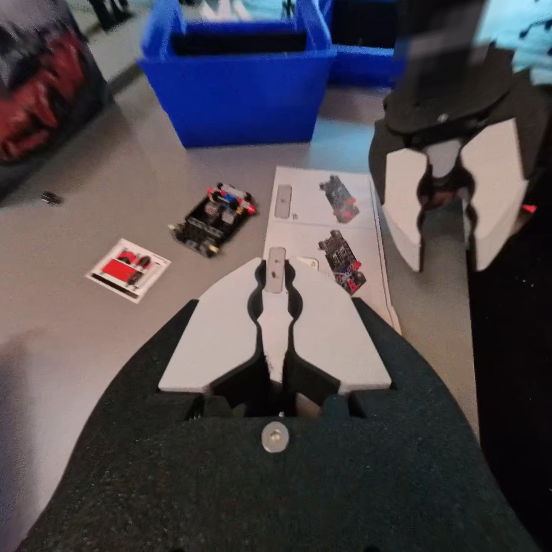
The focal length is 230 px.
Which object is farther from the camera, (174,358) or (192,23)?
(192,23)

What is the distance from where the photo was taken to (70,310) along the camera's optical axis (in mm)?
217

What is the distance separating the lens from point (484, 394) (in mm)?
186

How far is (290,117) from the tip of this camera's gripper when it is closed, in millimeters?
257

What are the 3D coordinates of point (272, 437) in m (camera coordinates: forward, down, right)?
(0.052, 0.036, -0.001)

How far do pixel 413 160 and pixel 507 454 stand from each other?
0.220 m

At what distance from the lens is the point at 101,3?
66.09 inches

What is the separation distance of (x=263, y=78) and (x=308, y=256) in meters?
0.208

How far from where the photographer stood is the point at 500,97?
0.143 m

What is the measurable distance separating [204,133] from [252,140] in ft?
0.214

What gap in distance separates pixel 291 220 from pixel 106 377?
0.230 m

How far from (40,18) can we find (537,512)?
65.3cm

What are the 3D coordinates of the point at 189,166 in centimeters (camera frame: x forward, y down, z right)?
(31.5, -14.9, -11.7)

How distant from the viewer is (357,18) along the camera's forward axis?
1.425 ft

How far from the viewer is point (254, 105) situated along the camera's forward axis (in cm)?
28.6

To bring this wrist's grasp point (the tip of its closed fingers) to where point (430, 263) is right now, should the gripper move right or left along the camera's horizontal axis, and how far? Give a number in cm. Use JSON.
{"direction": "right", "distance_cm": 16.2}

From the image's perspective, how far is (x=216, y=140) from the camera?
326mm

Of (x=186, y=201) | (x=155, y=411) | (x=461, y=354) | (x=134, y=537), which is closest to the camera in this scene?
(x=134, y=537)

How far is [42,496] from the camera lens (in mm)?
154

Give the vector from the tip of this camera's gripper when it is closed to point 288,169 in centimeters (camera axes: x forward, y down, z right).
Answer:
(16.9, -13.6, 1.8)

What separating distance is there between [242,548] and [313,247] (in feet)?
0.756

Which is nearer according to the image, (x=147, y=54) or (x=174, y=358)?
(x=174, y=358)

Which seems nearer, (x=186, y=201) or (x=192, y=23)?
(x=186, y=201)

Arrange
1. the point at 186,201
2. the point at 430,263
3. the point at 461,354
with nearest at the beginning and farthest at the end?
the point at 461,354
the point at 430,263
the point at 186,201

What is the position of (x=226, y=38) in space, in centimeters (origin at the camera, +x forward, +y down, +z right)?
(33.1, -33.9, -7.1)

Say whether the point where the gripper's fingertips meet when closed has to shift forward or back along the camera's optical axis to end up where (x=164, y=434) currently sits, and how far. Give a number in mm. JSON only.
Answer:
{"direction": "back", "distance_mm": 94}

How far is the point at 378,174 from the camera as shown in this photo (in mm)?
180
